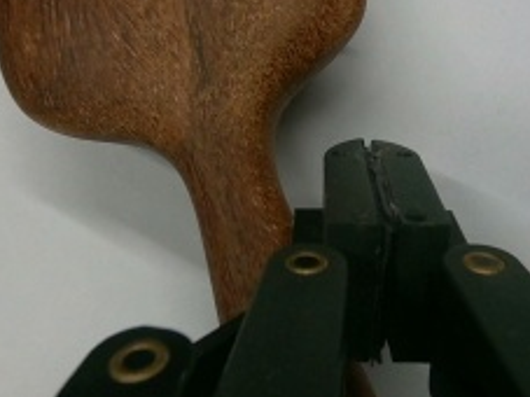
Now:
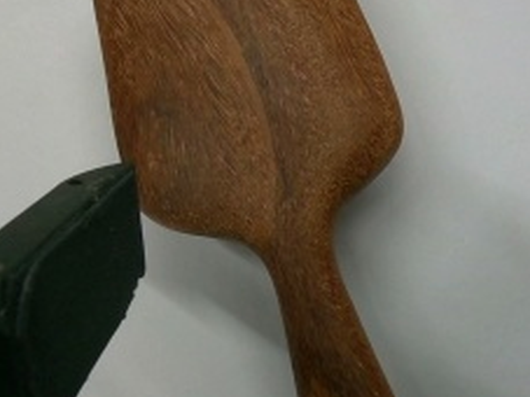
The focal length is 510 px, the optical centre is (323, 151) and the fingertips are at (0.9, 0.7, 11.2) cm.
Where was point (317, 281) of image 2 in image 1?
[246, 194]
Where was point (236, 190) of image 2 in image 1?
[138, 77]
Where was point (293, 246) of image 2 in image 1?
[213, 149]
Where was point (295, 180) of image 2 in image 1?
[216, 63]
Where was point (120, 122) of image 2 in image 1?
out of view
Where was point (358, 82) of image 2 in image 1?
out of view
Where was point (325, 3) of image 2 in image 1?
out of view
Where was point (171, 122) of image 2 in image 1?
out of view
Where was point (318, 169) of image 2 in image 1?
[248, 47]
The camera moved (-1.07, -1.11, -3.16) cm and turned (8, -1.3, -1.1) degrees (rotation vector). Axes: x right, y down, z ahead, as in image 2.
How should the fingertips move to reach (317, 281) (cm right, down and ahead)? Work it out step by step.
Same point in image 1: (246, 194)
Lens distortion: small
With the camera's turn undone = (246, 194) rotated by (-8, 1.3, 1.1) degrees = (255, 265)
Parallax in x = 255 − 317 = -62 px
Pixels from centre = 255 − 323 = -68 px
Depth = (focal length × move right − pixels from centre × move ahead) ÷ parallax = (510 × (-1.07) − (-68) × (-3.16)) ÷ (-62) = (-545.7 − 214.88) ÷ (-62) = -760.58 ÷ (-62) = 12.3 cm
Right of the camera = (x − centre x) × depth ÷ focal length = (317 − 323) × 12.3 ÷ 510 = -0.1 cm
Down from the camera = (y − centre y) × depth ÷ focal length = (281 − 151) × 12.3 ÷ 510 = 3.1 cm
Offset = (right, down, depth) − fingertips = (-0.1, 3.1, 12.3) − (0.9, 0.7, 11.2) = (-1.0, 2.4, 1.1) cm
Between the fingers? no
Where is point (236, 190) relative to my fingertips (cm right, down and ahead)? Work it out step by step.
Same point in image 1: (138, 77)
Lens distortion: small
With the camera's turn undone = (138, 77) rotated by (-8, 1.3, 1.1) degrees = (154, 146)
Parallax in x = 154 − 236 = -82 px
Pixels from centre = 154 − 323 = -169 px
Depth = (focal length × move right − pixels from centre × move ahead) ÷ parallax = (510 × (-1.07) − (-169) × (-3.16)) ÷ (-82) = (-545.7 − 534.04) ÷ (-82) = -1079.74 ÷ (-82) = 13.2 cm
Right of the camera = (x − centre x) × depth ÷ focal length = (236 − 323) × 13.2 ÷ 510 = -2.3 cm
Down from the camera = (y − centre y) × depth ÷ focal length = (190 − 151) × 13.2 ÷ 510 = 1.0 cm
Offset = (right, down, depth) − fingertips = (-2.3, 1.0, 13.2) − (0.9, 0.7, 11.2) = (-3.2, 0.3, 2.0) cm
Between the fingers? no
